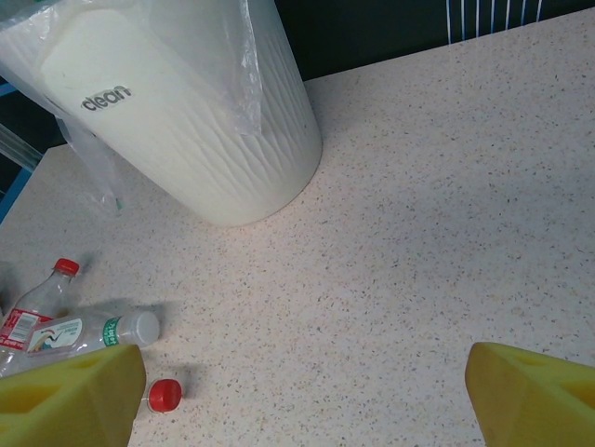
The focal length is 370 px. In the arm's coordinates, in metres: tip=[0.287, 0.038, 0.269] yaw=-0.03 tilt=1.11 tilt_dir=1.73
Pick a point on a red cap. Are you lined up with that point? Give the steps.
Red cap: at (165, 390)
Where the gripper would land, going straight down: (417, 444)
Offset right in the picture ≈ -0.226 m
Offset up in the picture ≈ 0.049 m
Picture right, in the arm's axes = (cos(yaw), sin(yaw)) = (cos(-0.03), sin(-0.03)) = (1.000, -0.030)
Picture up, in the arm's axes = (-sin(yaw), cos(yaw)) = (0.030, 1.000)
Move = offset right · picture right + offset up · picture up = -0.226 · (1.000, -0.030) + 0.049 · (0.030, 1.000) = (-0.225, 0.056) m
Target = tip + move = (0.287, 0.038) + (-0.225, 0.056) = (0.062, 0.094) m
Distance to move = √((-0.225)² + 0.056²) = 0.232 m
Lined up (within 0.02 m)? 0.232 ≥ 0.02, so no
